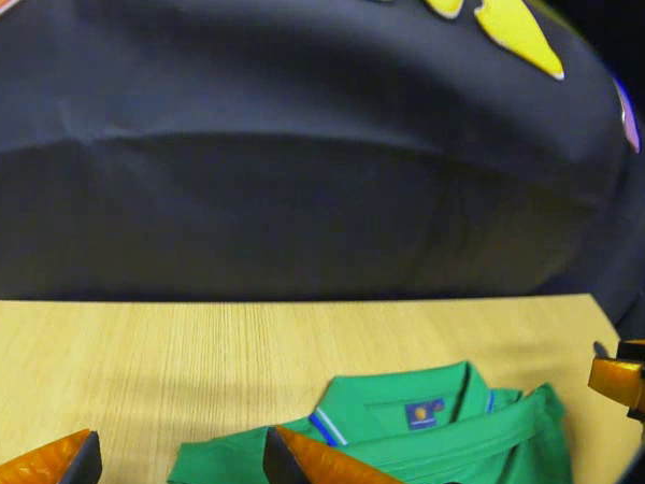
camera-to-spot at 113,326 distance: 25.5cm
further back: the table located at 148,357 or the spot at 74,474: The table located at 148,357
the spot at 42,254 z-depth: 24.0cm
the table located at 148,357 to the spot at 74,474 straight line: 18.1cm
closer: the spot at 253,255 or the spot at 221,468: The spot at 221,468
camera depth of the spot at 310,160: 27.1cm
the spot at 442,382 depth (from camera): 27.0cm
